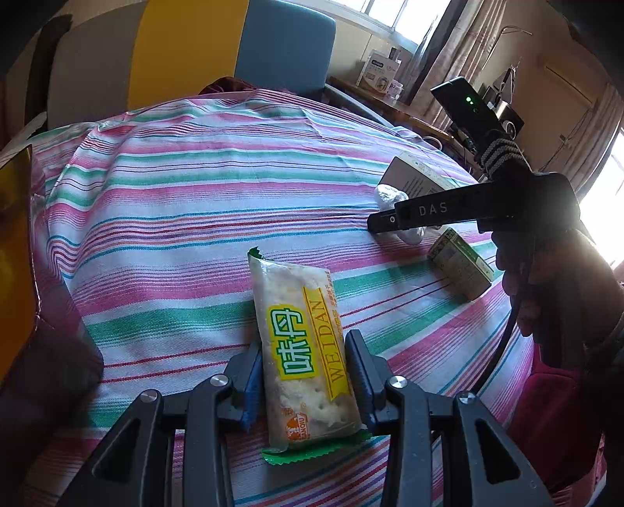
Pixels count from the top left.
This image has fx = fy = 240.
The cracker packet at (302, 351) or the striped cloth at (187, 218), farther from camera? the striped cloth
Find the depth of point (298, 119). 0.332 m
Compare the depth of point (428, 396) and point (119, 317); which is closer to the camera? point (428, 396)
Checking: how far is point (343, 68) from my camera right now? 0.939 m
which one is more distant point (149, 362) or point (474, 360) point (474, 360)
